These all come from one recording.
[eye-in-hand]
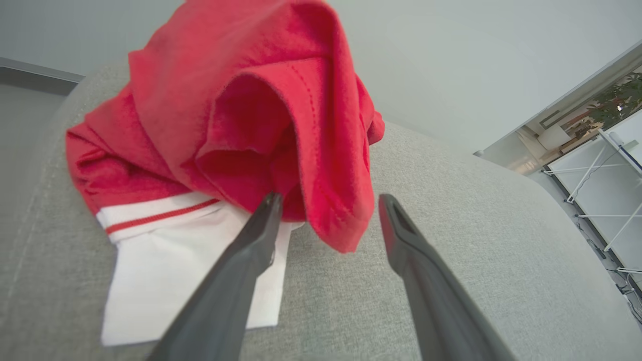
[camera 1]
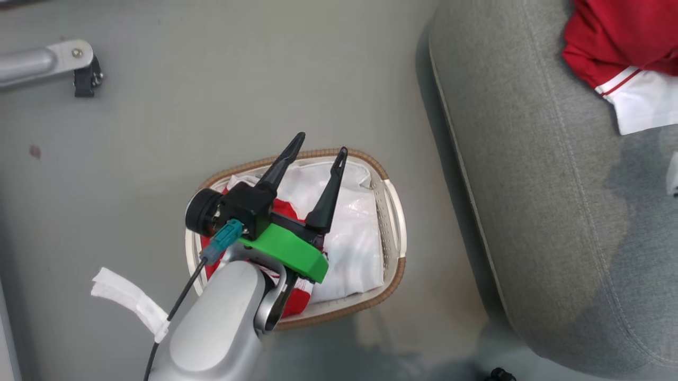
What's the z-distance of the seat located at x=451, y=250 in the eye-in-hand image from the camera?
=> 23.9 centimetres.
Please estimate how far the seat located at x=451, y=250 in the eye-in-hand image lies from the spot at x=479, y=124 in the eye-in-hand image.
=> 81.1 centimetres.
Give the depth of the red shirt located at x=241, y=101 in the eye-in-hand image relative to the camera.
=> 9.1 centimetres.
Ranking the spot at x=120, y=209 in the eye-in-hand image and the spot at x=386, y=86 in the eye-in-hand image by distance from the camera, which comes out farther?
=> The spot at x=386, y=86 in the eye-in-hand image.
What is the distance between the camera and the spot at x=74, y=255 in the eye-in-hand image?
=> 11.3 centimetres.
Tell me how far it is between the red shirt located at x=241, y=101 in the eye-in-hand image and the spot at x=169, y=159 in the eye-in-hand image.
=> 4.7 centimetres.
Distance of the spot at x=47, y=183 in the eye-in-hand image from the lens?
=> 13.6 centimetres.
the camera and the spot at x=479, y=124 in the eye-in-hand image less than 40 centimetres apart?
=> No.
